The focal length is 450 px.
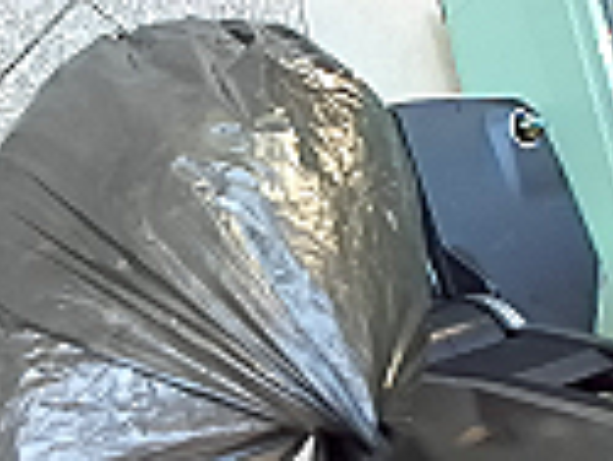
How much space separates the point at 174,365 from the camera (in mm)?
123

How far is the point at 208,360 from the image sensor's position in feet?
0.403

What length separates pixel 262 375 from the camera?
0.123 metres

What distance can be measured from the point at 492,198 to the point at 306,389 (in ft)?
1.732

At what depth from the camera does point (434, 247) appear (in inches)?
21.65

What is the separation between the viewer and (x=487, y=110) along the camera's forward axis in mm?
617

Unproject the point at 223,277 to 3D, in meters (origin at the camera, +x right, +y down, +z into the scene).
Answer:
(-0.025, 0.014, 0.129)

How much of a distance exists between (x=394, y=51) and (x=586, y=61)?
350 millimetres

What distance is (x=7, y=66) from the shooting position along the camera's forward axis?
2.185 ft

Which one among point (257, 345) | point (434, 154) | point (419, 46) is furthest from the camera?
point (419, 46)

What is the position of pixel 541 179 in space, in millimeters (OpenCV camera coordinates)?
(313, -69, 625)

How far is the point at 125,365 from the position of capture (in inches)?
4.87

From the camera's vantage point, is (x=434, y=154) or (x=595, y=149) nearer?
(x=434, y=154)

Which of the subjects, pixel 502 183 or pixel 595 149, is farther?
pixel 595 149

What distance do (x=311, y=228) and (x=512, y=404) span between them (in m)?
0.169

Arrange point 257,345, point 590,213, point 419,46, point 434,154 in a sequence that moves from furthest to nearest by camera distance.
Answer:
point 419,46
point 590,213
point 434,154
point 257,345

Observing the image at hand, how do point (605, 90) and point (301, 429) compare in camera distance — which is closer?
point (301, 429)

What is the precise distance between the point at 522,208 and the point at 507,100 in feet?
0.511

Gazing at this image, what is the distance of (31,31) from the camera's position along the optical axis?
69.2 centimetres

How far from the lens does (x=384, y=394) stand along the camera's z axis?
135 mm

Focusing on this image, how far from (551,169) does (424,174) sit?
0.663 feet

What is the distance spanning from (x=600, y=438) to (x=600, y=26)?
71.4 cm

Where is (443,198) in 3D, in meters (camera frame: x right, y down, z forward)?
(0.166, -0.039, 0.560)
